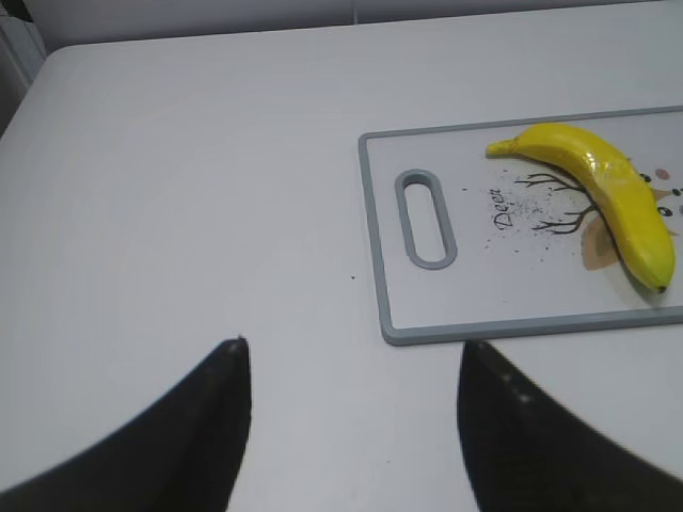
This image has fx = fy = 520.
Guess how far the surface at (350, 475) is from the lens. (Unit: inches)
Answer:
I'd say 12.6 in.
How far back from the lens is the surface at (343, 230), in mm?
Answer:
The camera is 441 mm from the surface at (343, 230).
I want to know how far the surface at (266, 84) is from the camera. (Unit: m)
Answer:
Around 0.577 m.
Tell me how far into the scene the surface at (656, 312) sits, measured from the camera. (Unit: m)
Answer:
Around 0.373 m.
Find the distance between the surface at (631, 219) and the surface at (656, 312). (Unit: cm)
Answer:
I get 6.9 cm.
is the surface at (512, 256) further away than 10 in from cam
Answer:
yes
